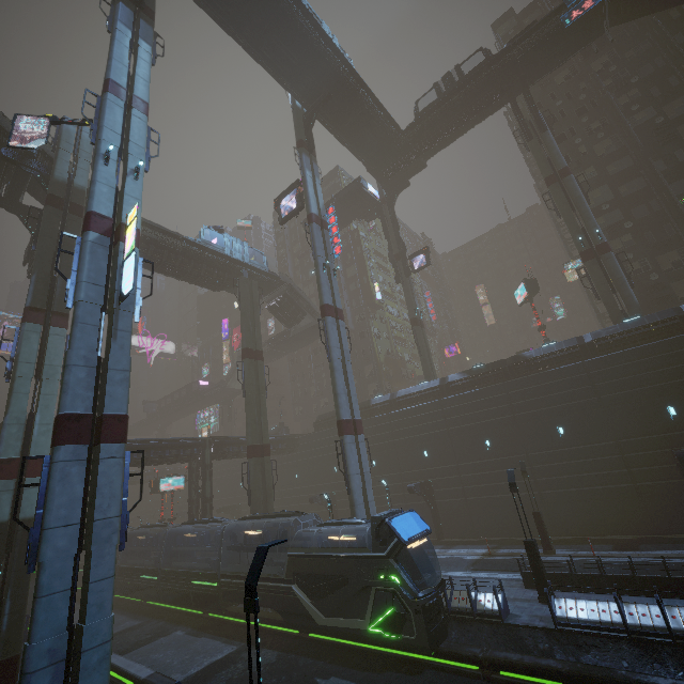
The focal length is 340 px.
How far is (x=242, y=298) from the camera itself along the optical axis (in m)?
34.6

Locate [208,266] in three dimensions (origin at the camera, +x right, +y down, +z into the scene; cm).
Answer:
(-1408, -797, 3619)

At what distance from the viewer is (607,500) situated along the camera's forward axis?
24047 mm

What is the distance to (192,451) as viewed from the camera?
33.1 meters

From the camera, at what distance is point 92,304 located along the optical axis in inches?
548

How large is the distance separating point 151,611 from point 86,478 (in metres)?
23.1

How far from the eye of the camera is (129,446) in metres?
29.0

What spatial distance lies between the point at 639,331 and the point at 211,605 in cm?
3490

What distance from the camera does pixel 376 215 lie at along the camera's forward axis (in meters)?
46.9

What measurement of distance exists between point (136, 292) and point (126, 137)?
30.8 feet

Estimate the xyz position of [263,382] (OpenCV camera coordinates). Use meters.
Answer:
(-7.54, 3.85, 32.81)

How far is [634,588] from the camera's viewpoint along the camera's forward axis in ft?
48.8

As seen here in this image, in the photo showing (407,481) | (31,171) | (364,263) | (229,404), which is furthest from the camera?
(229,404)

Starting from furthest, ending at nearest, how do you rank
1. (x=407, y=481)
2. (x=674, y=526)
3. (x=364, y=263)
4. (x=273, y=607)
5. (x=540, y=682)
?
1. (x=364, y=263)
2. (x=407, y=481)
3. (x=674, y=526)
4. (x=273, y=607)
5. (x=540, y=682)

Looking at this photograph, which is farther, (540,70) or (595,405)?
(540,70)

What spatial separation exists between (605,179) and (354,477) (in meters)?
39.9

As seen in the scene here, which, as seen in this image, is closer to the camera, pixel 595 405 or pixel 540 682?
pixel 540 682

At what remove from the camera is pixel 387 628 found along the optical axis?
47.9ft

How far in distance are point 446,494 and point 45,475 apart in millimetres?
29073

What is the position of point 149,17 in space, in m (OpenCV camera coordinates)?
(-12.59, -21.18, 22.33)

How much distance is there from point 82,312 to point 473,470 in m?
29.9

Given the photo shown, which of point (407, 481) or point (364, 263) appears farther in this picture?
point (364, 263)

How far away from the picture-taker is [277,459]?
45.9 m
